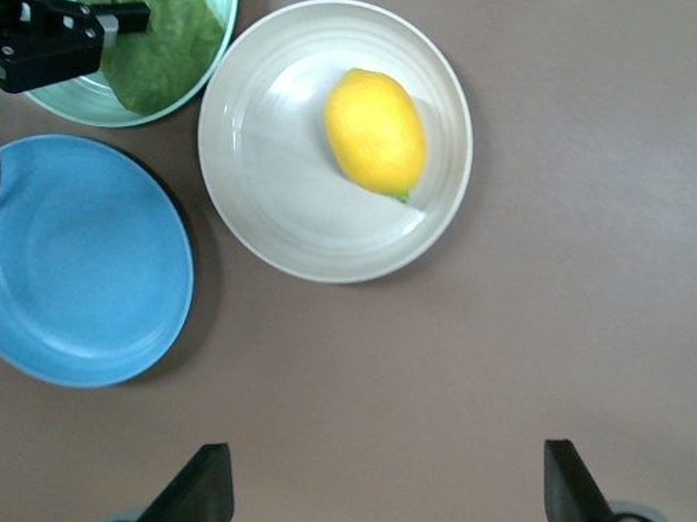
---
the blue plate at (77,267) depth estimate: 430 mm.
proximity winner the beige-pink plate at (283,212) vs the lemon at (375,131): The lemon.
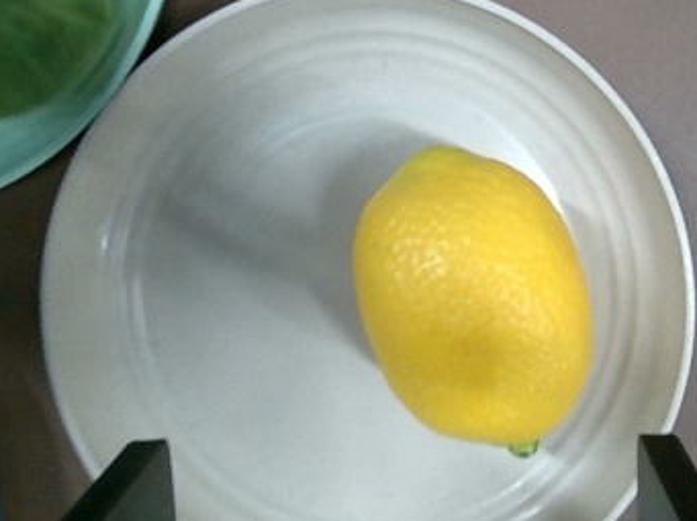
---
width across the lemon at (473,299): 61 mm.
